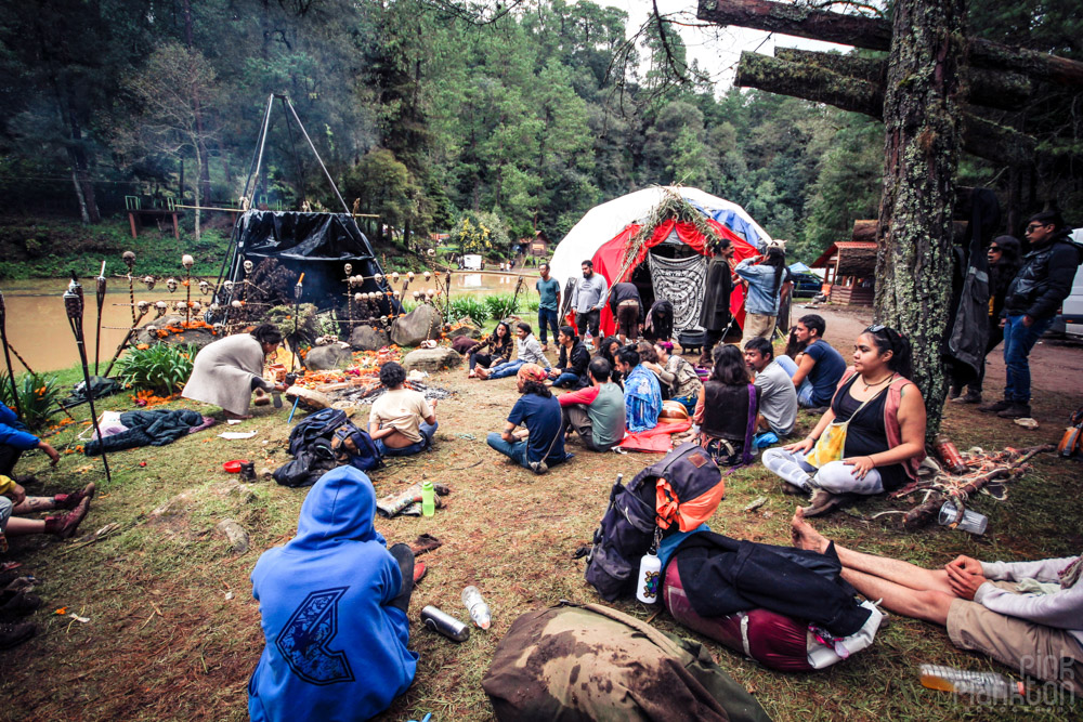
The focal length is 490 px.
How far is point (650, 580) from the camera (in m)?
2.705
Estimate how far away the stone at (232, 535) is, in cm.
367.6
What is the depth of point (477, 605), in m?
2.919
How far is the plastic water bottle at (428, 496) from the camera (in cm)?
408.2
